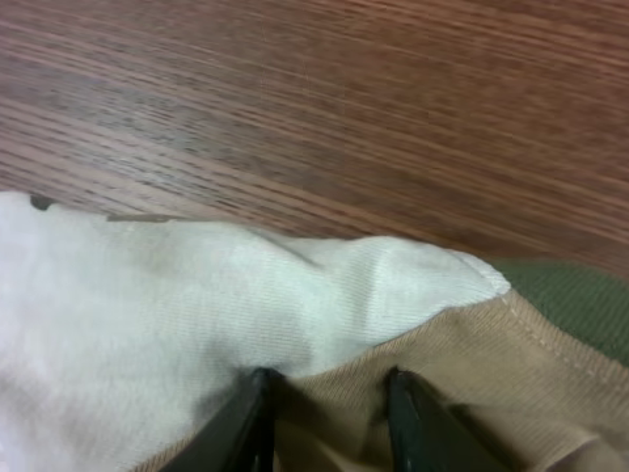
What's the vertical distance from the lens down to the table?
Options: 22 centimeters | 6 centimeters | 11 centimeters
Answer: 11 centimeters
